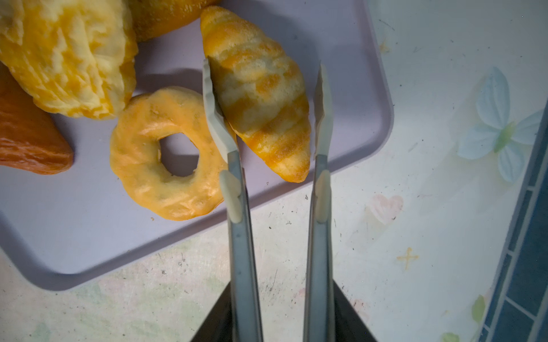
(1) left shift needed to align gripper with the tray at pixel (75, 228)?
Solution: Yep
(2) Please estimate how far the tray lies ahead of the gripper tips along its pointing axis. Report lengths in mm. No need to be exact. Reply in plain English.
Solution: 89 mm.
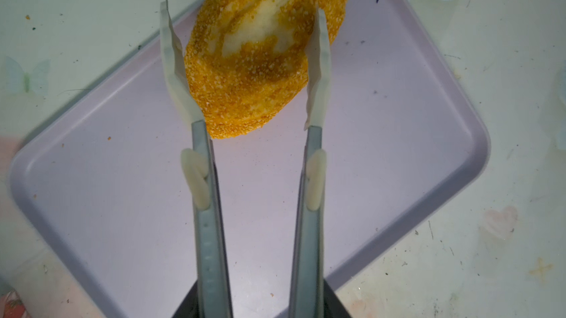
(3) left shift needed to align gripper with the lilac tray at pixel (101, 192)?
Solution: Yep
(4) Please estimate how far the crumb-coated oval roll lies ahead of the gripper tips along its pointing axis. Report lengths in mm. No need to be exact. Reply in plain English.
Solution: 108 mm.
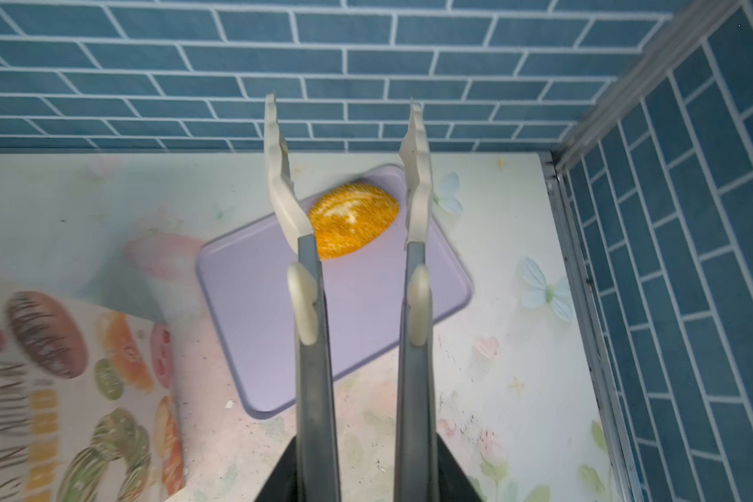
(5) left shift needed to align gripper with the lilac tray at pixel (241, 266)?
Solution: Yep
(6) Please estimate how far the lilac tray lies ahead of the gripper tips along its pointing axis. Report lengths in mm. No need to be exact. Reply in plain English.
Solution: 383 mm.
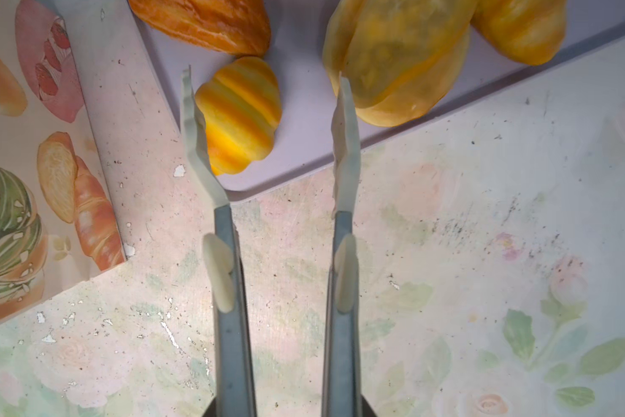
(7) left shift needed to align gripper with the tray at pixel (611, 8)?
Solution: Nope
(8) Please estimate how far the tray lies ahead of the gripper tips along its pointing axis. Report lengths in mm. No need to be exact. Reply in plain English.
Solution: 205 mm.
